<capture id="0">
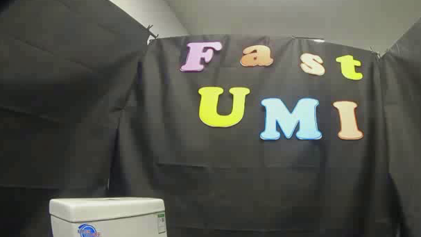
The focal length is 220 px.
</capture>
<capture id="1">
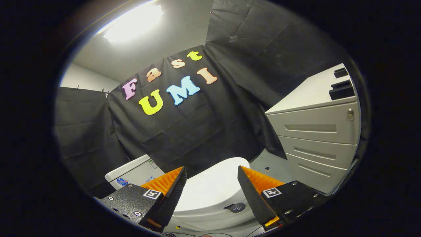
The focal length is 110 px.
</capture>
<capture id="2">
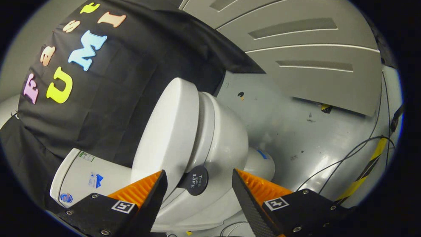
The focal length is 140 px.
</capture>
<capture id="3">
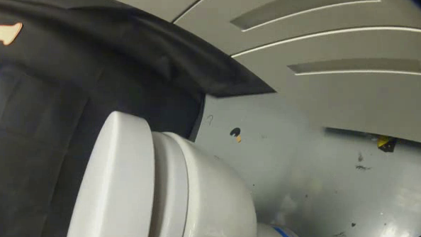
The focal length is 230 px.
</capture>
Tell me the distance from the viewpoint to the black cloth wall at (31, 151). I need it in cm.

The black cloth wall at (31, 151) has a depth from the camera of 90.7 cm.

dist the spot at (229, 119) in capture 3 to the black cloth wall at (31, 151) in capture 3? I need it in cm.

The black cloth wall at (31, 151) in capture 3 lies at a distance from the spot at (229, 119) in capture 3 of about 103.9 cm.

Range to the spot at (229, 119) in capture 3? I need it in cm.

Relative to the camera, the spot at (229, 119) in capture 3 sits at a depth of 113.0 cm.

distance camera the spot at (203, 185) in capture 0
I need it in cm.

The distance from the camera to the spot at (203, 185) in capture 0 comes out to 138.4 cm.

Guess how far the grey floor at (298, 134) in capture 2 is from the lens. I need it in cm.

In camera coordinates, the grey floor at (298, 134) in capture 2 has a depth of 53.7 cm.

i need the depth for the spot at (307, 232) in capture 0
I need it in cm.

The picture puts the spot at (307, 232) in capture 0 at a depth of 106.8 cm.

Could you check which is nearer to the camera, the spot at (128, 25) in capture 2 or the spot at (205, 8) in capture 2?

For the spot at (128, 25) in capture 2 versus the spot at (205, 8) in capture 2, closer to the camera is the spot at (205, 8) in capture 2.

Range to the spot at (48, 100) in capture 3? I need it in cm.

From where the picture was taken, the spot at (48, 100) in capture 3 is about 99.7 cm away.

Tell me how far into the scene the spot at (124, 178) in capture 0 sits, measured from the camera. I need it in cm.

From where the picture was taken, the spot at (124, 178) in capture 0 is about 139.0 cm away.

